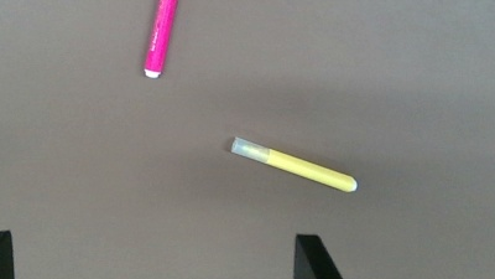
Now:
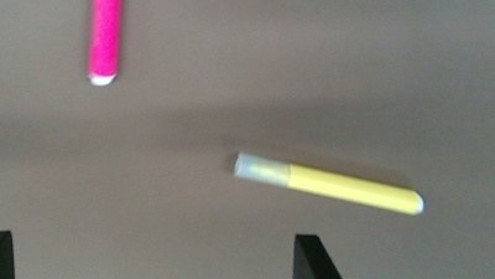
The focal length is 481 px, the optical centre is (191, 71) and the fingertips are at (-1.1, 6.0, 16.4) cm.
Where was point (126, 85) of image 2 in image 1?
[166, 80]
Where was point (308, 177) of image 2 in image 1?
[281, 158]
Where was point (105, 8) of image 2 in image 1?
[162, 26]
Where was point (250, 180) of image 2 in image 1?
[241, 155]
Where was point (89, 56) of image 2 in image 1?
[146, 57]
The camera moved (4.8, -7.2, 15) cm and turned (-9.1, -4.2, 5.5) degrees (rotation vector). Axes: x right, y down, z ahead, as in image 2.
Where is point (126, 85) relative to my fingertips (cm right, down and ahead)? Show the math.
Match in image 1: (166, 80)
Lens distortion: small
Corrected for the turn = (166, 80) rotated by (9.1, 4.2, -5.5) degrees = (199, 4)
Disparity in y = 4 - 85 = -81 px
Pixels from centre = 4 - 71 = -67 px
Depth = (focal length * move down - pixels from centre * move ahead) / disparity = (481 * (-7.2) - (-67) * 15) / (-81) = (-3463.2 - (-1005)) / (-81) = -2458.2 / (-81) = 30.3 cm
Right of the camera = (x - centre x) * depth / focal length = (126 - 191) * 30.3 / 481 = -4.1 cm
Down from the camera = (y - centre y) * depth / focal length = (85 - 71) * 30.3 / 481 = 0.9 cm
Offset = (right, down, depth) - fingertips = (-4.1, 0.9, 30.3) - (-1.1, 6.0, 16.4) = (-3.0, -5.1, 13.9) cm
Is that point where the fingertips would close? no
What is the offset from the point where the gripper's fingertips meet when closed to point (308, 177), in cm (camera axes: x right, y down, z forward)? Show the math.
Match in image 1: (281, 158)
Lens distortion: small
Corrected for the turn = (281, 158) rotated by (9.1, 4.2, -5.5) degrees = (321, 71)
Disparity in y = 71 - 177 = -106 px
Pixels from centre = 71 - 71 = 0 px
Depth = (focal length * move down - pixels from centre * move ahead) / disparity = (481 * (-7.2) - 0 * 15) / (-106) = (-3463.2 - 0) / (-106) = -3463.2 / (-106) = 32.7 cm
Right of the camera = (x - centre x) * depth / focal length = (308 - 191) * 32.7 / 481 = 8.0 cm
Down from the camera = (y - centre y) * depth / focal length = (177 - 71) * 32.7 / 481 = 7.2 cm
Offset = (right, down, depth) - fingertips = (8.0, 7.2, 32.7) - (-1.1, 6.0, 16.4) = (9.1, 1.2, 16.3) cm
Is that point where the fingertips would close? no
